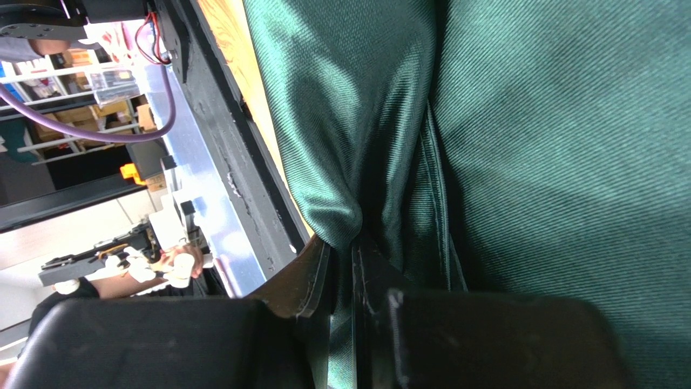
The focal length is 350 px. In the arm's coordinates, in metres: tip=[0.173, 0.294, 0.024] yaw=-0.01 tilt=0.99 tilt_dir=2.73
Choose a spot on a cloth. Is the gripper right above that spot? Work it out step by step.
Cloth: pixel (345, 243)
Spot straight below the gripper: (365, 221)
Error right in the picture ~ 0.024 m (measured in the arm's xy plane; from this camera angle, the point appears left of the landing spot)
Error up in the picture ~ 0.017 m (measured in the arm's xy plane; from this camera angle, the point appears below the landing spot)
Picture right, in the arm's axes = (cos(yaw), sin(yaw)) = (cos(-0.01), sin(-0.01)) = (1.000, -0.010)
Picture up, in the arm's axes = (-sin(yaw), cos(yaw)) = (0.010, 1.000)
Move = error right * picture right + error up * picture up = 0.024 * (1.000, -0.010) + 0.017 * (0.010, 1.000) = (0.024, 0.017) m
Target = tip + move = (0.173, 0.294) + (0.024, 0.017) = (0.197, 0.311) m
Length of the move = sqrt(0.024**2 + 0.017**2) = 0.029 m
Lined up (within 0.02 m)? 0.029 >= 0.02, so no
